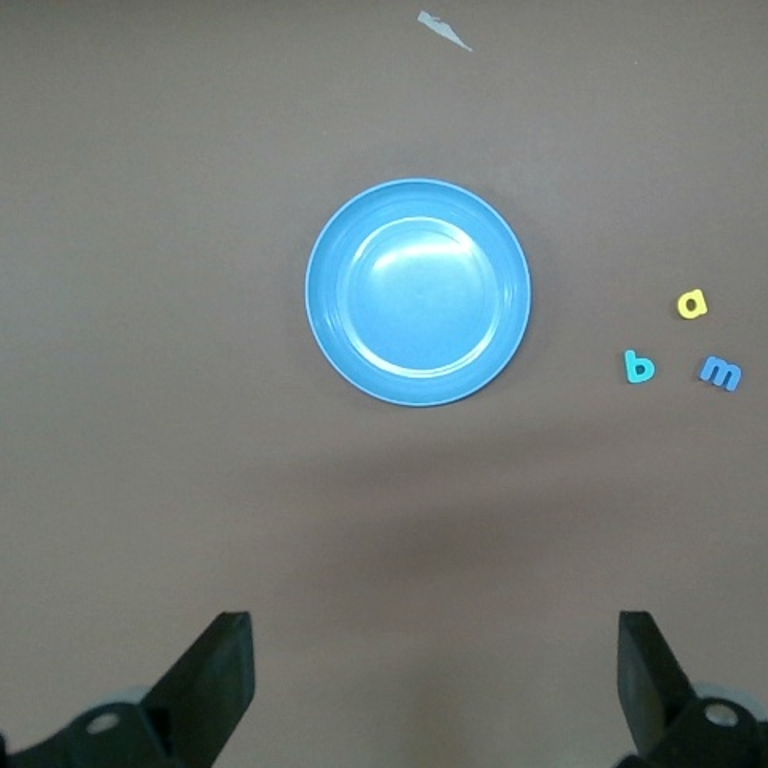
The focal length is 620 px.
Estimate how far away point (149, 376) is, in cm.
57.3
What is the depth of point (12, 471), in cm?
58.2
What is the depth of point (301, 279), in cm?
56.4
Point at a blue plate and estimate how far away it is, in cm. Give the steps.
Position in the image: (416, 284)
Endpoints: (418, 180), (418, 405)
Span in the image = 405 - 180 = 225 px
Physical span ~ 19.8 cm
Depth = focal length * physical span / span in the image = 620 * 19.8 / 225 = 54.6 cm
